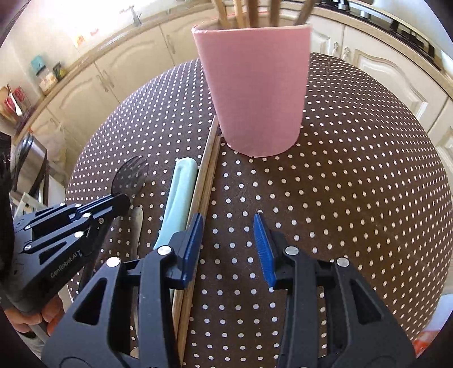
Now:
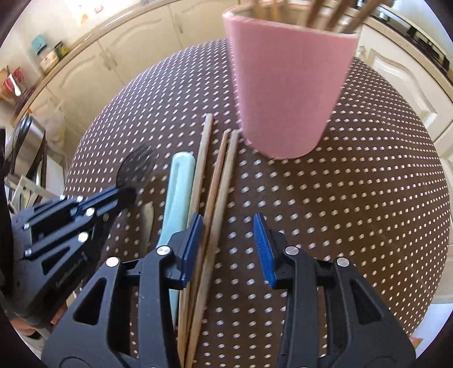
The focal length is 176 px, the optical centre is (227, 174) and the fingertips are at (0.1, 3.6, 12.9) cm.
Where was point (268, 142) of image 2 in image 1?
[244, 141]
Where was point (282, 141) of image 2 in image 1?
[257, 138]
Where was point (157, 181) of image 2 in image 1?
[147, 186]
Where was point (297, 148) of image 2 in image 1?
[274, 145]
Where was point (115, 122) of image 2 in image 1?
[110, 137]
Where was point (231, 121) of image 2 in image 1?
[213, 127]
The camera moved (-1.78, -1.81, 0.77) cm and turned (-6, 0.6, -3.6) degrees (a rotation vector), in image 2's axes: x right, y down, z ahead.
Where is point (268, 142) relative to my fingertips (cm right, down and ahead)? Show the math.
Same point in image 1: (244, 141)
Lens distortion: small
Without the rotation = (244, 141) rotated by (6, -0.6, 3.6) degrees = (245, 123)
Parallax in x = 245 - 268 = -23 px
Pixels from centre = 245 - 227 = 18 px
Depth = (focal length * move right - pixels from centre * move ahead) / parallax = (176 * (-1.78) - 18 * 0.77) / (-23) = (-313.28 - 13.86) / (-23) = -327.14 / (-23) = 14.2 cm
Right of the camera = (x - centre x) * depth / focal length = (268 - 227) * 14.2 / 176 = 3.3 cm
Down from the camera = (y - centre y) * depth / focal length = (142 - 174) * 14.2 / 176 = -2.6 cm
Offset = (right, down, depth) - fingertips = (3.3, -2.6, 14.2) - (0.1, 3.6, 12.9) = (3.2, -6.2, 1.3) cm
Between the fingers? no
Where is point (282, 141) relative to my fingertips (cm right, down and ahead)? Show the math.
Same point in image 1: (257, 138)
Lens distortion: too large to triangulate
Estimated depth ~ 14.0 cm
Right of the camera ~ 4.6 cm
Down from the camera ~ -2.7 cm
Offset = (right, down, depth) - fingertips = (4.6, -2.7, 14.0) - (0.1, 3.6, 12.9) = (4.5, -6.3, 1.1) cm
Between the fingers? no
